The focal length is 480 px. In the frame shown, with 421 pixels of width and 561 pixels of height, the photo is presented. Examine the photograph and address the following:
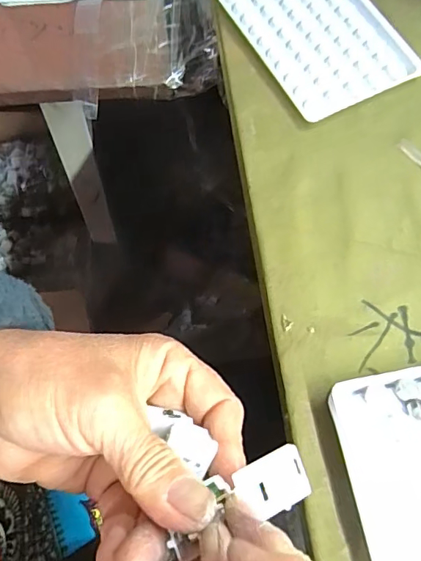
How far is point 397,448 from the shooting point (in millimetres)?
235

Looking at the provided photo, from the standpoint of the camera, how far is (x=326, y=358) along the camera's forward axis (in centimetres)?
25.6

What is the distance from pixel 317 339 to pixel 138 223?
699 millimetres

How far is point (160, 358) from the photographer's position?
212 mm

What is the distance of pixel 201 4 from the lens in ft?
1.229

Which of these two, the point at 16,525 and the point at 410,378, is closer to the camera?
the point at 410,378

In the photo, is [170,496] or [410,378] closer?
[170,496]

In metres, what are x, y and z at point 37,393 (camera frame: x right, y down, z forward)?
(-0.063, 0.041, 0.175)

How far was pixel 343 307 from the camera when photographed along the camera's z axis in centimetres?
26.5

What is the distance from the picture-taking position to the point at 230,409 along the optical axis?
204 millimetres

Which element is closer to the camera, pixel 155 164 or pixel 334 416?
pixel 334 416

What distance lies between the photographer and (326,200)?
281 mm

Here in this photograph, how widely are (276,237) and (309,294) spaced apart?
0.126 feet

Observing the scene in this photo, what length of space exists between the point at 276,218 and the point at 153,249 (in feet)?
2.167

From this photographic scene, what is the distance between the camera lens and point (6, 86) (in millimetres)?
350

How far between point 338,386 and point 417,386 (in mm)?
39

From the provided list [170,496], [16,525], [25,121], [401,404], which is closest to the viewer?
[170,496]

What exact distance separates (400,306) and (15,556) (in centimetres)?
25.0

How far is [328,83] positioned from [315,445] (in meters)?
0.222

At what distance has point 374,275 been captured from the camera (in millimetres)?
271

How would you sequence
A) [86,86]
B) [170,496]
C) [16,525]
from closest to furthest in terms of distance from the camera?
[170,496]
[16,525]
[86,86]

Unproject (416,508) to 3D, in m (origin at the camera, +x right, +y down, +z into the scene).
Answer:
(0.095, 0.105, 0.228)

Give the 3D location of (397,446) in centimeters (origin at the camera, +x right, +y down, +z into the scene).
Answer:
(8.9, 7.9, 23.5)
